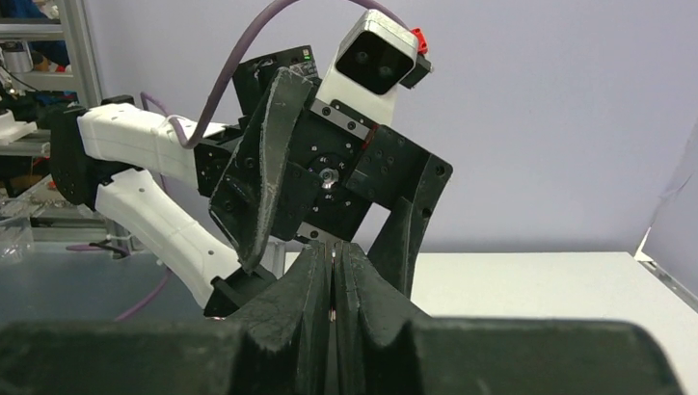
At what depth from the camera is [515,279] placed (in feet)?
2.506

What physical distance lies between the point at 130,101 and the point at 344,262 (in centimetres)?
50.0

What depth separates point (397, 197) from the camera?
11.61 inches

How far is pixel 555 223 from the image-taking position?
0.843 m

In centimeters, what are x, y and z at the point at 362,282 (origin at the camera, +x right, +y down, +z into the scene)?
(0.3, 2.1, 10.3)

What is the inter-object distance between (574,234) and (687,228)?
0.618ft

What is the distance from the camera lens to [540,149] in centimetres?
76.3

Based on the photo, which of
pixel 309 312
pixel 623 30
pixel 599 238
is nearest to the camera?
pixel 309 312

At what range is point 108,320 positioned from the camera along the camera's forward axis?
0.614 m

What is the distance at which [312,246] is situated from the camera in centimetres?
13.8

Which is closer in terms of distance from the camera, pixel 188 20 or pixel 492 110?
pixel 188 20

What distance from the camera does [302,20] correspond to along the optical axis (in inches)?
24.62

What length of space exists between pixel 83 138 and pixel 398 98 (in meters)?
0.458

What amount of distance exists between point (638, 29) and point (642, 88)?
0.339 feet

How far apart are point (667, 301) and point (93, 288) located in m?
0.982

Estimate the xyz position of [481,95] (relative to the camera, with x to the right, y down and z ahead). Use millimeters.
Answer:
(222, -170, 705)

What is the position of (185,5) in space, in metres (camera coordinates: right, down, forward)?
(-0.240, -0.283, 0.608)

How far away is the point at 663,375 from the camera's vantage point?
32 mm

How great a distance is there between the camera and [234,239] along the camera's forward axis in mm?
225

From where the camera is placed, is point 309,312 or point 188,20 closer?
point 309,312

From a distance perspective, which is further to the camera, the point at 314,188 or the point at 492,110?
the point at 492,110

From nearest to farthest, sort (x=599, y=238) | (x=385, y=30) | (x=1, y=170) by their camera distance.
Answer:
(x=385, y=30), (x=599, y=238), (x=1, y=170)

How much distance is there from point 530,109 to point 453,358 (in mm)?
773
